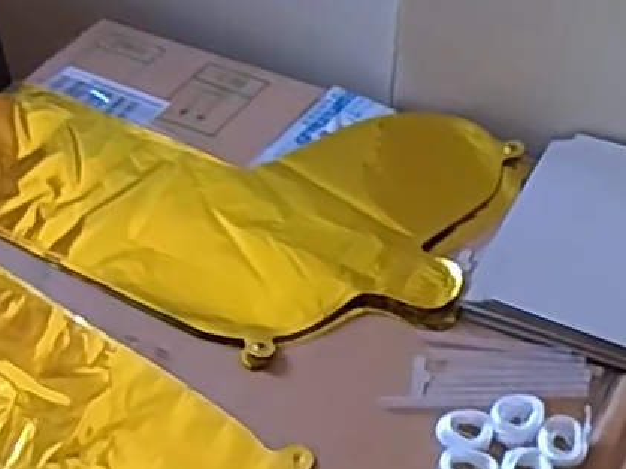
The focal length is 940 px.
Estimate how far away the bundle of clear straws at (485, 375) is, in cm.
49.1
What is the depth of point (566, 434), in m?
0.457
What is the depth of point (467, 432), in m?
0.463
